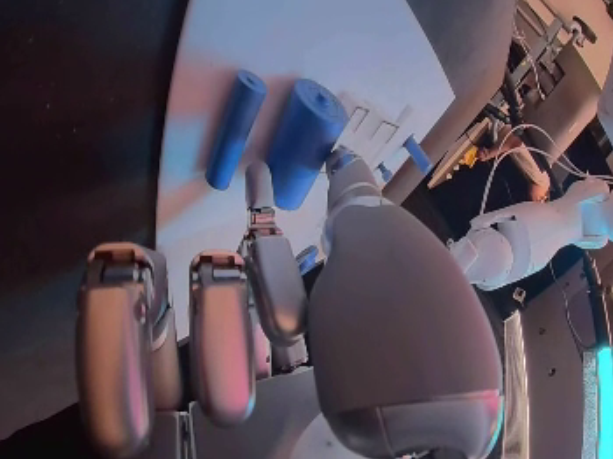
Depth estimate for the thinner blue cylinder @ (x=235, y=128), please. 9.5 cm.
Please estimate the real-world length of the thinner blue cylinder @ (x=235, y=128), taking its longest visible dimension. 4.7 cm.
